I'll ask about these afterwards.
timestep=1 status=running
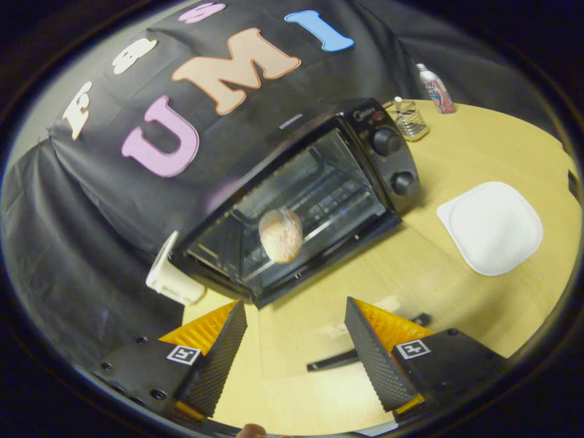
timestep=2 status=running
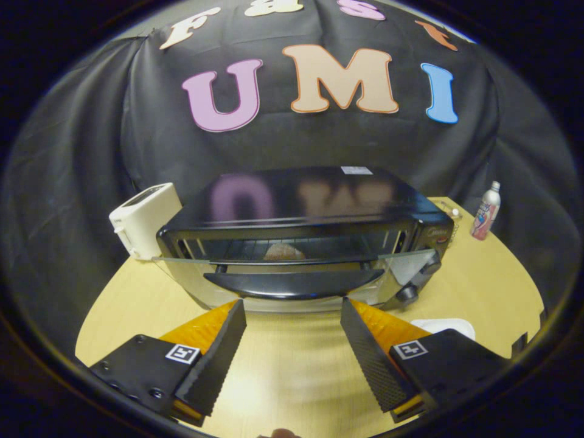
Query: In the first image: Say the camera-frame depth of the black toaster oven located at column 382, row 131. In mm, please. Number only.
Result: 185
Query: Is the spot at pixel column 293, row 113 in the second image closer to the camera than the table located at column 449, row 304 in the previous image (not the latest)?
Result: No.
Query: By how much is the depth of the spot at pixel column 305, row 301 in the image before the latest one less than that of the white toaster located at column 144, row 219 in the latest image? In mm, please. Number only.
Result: 119
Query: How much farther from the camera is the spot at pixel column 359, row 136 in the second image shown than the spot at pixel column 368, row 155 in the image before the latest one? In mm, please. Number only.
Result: 367
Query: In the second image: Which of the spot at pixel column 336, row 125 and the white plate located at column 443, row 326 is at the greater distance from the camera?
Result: spot at pixel column 336, row 125
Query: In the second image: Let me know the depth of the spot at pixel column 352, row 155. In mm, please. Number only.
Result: 612
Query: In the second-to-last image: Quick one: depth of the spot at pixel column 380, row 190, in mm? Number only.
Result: 241
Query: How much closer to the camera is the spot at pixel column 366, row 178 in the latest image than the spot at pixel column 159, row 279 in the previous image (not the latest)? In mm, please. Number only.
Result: 141
